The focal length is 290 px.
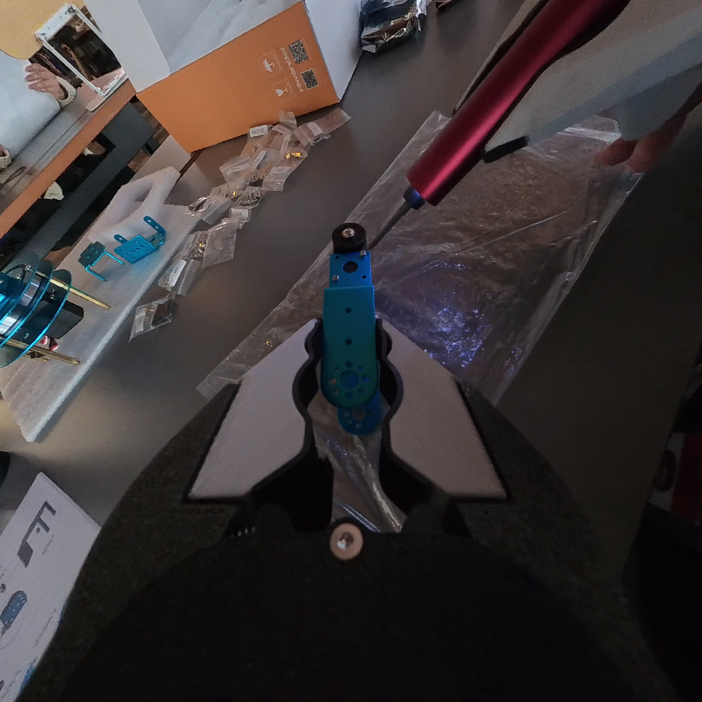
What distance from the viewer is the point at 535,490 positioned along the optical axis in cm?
6.4

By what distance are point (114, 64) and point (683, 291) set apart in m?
4.71

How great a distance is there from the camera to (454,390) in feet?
0.30

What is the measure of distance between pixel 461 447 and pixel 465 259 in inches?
6.10

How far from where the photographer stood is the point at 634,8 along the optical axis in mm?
85

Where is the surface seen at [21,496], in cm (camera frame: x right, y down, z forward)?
(-30.5, 13.4, 27.2)

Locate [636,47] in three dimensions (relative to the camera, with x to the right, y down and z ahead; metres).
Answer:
(0.083, -0.088, 0.086)

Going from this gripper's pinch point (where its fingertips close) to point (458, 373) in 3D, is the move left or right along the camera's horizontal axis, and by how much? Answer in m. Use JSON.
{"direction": "right", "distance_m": 0.060}

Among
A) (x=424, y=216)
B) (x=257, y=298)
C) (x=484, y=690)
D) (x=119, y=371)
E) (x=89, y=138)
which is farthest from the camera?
(x=89, y=138)

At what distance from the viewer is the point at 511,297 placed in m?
0.17

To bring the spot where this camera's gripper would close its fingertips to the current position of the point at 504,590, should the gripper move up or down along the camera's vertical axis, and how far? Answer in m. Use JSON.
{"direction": "down", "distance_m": 0.052}

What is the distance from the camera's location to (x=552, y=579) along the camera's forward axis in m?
0.05

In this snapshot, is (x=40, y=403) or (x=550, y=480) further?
(x=40, y=403)

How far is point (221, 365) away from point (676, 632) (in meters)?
0.36

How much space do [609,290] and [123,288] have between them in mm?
458

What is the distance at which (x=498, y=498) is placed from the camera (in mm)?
63

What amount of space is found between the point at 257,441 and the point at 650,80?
15.8 cm

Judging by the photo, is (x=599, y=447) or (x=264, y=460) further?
(x=599, y=447)

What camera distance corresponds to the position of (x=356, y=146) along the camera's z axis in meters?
0.30

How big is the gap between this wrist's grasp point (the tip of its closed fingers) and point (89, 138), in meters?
1.25

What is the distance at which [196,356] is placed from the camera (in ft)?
0.85

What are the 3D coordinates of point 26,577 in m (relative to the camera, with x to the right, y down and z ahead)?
(-0.248, 0.174, 0.225)

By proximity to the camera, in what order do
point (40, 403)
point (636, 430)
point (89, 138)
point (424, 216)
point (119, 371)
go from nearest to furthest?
point (636, 430), point (424, 216), point (119, 371), point (40, 403), point (89, 138)

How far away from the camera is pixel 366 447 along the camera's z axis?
168 millimetres

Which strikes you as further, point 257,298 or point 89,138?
point 89,138

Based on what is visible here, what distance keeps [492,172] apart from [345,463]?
229 mm

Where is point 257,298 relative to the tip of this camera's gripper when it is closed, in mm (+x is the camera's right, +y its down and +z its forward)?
(-82, -31, 107)
